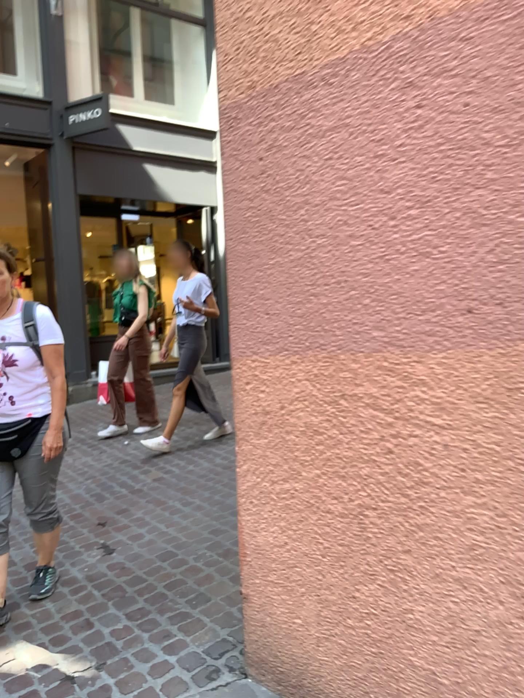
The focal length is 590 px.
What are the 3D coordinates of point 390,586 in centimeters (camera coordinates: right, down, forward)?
(33, 62, 153)

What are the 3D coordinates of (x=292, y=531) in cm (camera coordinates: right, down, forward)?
(9, 55, 175)

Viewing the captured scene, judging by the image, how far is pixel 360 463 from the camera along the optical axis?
1562mm

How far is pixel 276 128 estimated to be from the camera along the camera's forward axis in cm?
165

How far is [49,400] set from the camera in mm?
2430

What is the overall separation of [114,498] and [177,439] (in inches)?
47.4

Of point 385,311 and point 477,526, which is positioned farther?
point 385,311

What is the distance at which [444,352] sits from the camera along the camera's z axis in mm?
1364

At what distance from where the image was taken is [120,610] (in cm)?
239

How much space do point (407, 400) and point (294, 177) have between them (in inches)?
26.8

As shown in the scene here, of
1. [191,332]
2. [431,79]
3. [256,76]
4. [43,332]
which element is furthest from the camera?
[191,332]

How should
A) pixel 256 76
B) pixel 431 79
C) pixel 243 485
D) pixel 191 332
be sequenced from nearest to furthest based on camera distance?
pixel 431 79, pixel 256 76, pixel 243 485, pixel 191 332

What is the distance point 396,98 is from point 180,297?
353cm

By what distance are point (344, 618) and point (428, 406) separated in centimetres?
69

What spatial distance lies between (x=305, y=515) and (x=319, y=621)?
312mm

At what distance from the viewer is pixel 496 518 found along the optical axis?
1313 millimetres

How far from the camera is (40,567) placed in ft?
8.87

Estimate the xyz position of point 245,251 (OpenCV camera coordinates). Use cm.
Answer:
(-5, -29, 177)

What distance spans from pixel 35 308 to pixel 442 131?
1800 millimetres

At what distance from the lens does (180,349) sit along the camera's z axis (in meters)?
4.85

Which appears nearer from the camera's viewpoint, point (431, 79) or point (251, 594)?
point (431, 79)

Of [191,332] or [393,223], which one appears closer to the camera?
[393,223]

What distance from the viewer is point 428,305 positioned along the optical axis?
1.38m
